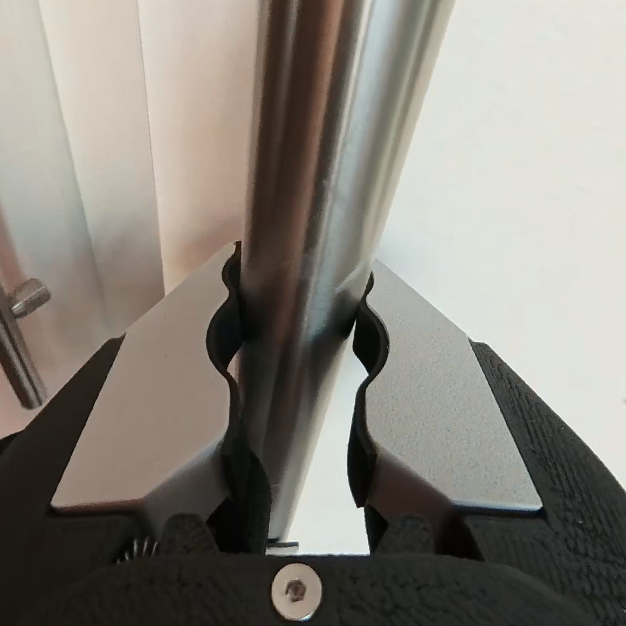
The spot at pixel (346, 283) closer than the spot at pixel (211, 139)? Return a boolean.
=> True
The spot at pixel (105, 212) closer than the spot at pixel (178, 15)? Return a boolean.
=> False
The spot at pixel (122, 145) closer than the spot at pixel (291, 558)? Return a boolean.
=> False
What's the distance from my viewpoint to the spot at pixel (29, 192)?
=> 402mm
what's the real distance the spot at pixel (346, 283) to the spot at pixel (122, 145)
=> 315mm
